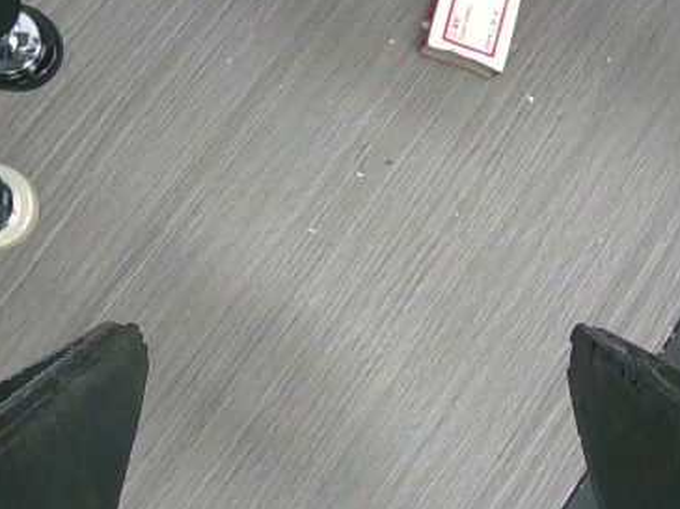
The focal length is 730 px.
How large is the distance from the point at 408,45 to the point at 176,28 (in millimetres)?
108

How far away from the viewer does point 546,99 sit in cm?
35.9

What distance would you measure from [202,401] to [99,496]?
19.8cm

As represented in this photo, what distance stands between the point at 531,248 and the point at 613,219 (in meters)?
0.05

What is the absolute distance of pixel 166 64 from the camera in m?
0.33

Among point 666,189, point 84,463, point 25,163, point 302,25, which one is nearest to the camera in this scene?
point 84,463

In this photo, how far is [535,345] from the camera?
0.35 metres

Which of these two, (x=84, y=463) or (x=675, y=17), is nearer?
(x=84, y=463)

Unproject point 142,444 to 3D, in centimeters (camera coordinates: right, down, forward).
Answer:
(-8.4, 8.1, 31.4)

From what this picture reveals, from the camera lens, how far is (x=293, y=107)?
0.34 meters

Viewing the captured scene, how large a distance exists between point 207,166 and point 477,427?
0.565 ft

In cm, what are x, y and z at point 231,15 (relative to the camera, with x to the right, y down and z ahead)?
(-4.9, -10.9, 33.5)

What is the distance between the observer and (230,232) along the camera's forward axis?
32.7 cm

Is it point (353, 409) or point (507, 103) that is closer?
point (353, 409)

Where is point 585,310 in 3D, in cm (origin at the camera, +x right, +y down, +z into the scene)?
(12.1, 2.7, 35.4)

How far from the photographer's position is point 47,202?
31.6 centimetres

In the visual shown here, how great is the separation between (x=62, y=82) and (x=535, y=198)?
0.732 ft

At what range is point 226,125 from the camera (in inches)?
13.02

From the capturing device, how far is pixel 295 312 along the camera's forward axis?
330mm

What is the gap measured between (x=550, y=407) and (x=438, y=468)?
6.2 cm

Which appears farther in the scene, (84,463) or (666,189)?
(666,189)

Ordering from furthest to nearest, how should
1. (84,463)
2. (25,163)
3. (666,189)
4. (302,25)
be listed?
(666,189) → (302,25) → (25,163) → (84,463)

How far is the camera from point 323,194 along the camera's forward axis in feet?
1.10
